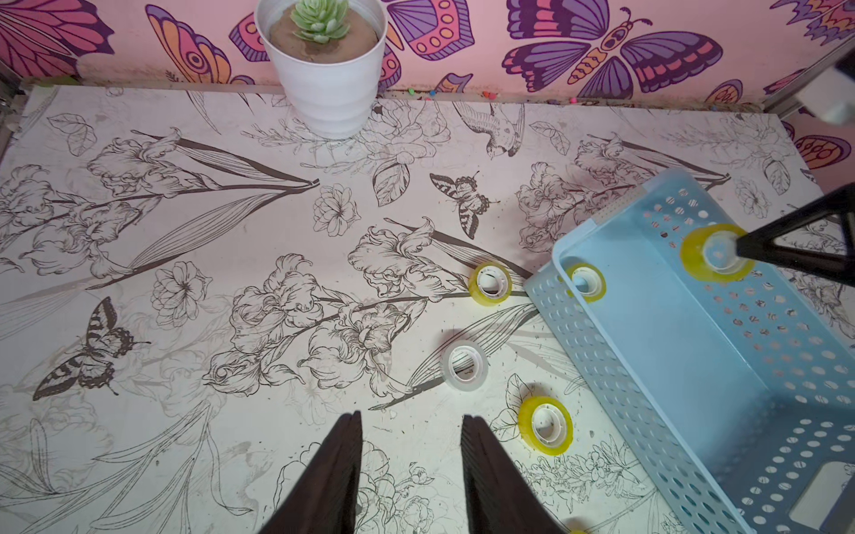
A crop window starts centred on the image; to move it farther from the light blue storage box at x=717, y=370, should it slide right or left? Left.
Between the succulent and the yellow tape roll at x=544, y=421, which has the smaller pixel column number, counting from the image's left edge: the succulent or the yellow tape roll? The succulent.
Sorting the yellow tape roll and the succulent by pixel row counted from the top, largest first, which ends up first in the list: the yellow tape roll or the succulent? The yellow tape roll.
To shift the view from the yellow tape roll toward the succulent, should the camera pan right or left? Left.
